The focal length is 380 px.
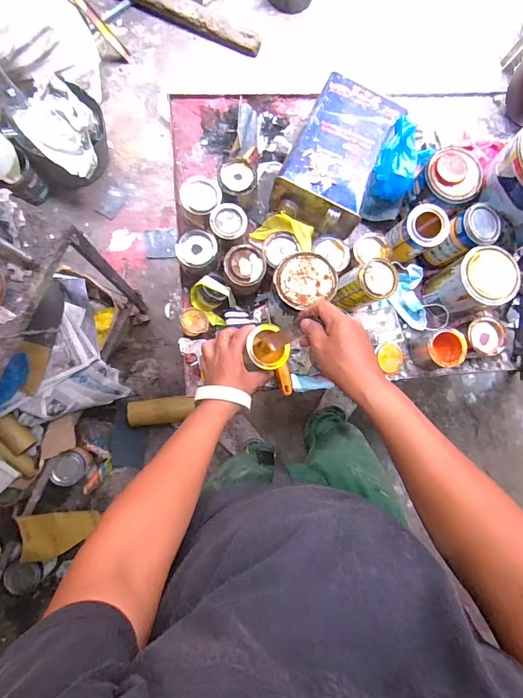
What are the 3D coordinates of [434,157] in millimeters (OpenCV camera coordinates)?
(307, -339, 669)

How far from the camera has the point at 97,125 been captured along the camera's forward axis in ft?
4.095

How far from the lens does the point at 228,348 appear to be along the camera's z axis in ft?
1.967

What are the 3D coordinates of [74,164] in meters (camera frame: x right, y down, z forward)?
(-0.622, -0.611, 1.254)

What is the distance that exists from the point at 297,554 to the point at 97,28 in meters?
1.898

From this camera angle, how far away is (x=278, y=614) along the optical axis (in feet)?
0.890

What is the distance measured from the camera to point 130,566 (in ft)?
1.147

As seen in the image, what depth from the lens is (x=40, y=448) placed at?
115.2 cm

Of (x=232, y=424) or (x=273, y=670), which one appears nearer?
(x=273, y=670)

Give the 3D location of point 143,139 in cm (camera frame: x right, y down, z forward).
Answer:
(-47.1, -83.4, 150.4)

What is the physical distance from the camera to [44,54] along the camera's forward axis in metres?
1.266

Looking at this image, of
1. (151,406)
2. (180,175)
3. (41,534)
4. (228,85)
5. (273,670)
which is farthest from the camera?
(228,85)

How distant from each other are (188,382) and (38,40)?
1341 millimetres

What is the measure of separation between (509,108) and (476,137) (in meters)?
0.116

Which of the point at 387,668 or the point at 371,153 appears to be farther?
the point at 371,153

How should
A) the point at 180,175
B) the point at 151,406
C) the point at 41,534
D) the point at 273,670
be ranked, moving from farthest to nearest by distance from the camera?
1. the point at 151,406
2. the point at 41,534
3. the point at 180,175
4. the point at 273,670

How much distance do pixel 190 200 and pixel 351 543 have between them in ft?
1.950

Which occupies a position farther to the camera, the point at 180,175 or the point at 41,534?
the point at 41,534

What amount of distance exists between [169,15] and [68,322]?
138.0cm

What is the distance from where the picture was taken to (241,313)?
71.1 centimetres

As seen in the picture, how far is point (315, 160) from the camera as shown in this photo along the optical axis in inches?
25.96

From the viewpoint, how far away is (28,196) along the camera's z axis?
1.352 meters

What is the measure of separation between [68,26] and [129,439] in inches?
57.98
